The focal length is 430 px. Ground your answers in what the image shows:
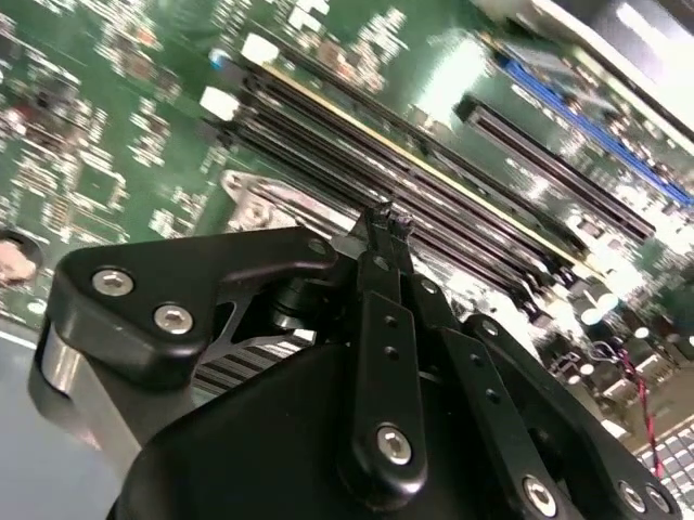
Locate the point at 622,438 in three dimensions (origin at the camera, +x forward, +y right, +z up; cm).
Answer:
(19.8, 12.9, -8.5)

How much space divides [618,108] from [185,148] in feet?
0.44

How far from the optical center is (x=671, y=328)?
19.1 cm

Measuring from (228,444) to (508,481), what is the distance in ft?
0.14

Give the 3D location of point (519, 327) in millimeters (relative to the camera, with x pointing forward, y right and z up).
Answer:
(202, 82, -33)

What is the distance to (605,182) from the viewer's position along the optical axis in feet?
0.54

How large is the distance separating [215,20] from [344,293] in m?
0.10

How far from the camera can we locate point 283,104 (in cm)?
14.6

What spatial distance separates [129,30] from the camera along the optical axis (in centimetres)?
13.7

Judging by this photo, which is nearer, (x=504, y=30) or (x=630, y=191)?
(x=504, y=30)

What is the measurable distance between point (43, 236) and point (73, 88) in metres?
0.07

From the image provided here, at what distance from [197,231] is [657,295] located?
8.01 inches

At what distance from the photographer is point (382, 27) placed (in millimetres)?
137

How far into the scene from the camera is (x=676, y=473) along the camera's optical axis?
178mm

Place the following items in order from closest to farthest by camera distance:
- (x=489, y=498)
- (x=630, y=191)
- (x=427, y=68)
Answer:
(x=489, y=498) → (x=427, y=68) → (x=630, y=191)

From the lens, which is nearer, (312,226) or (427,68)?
(427,68)

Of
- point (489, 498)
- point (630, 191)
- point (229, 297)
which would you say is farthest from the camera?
point (630, 191)

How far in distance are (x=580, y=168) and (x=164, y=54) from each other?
0.505 feet

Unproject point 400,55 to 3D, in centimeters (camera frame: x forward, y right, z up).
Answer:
(14.1, 1.8, 6.6)

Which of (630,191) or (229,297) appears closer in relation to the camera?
(229,297)

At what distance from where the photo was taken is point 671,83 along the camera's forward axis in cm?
7.8

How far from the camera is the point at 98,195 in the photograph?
167 millimetres

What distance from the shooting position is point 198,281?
0.275 feet
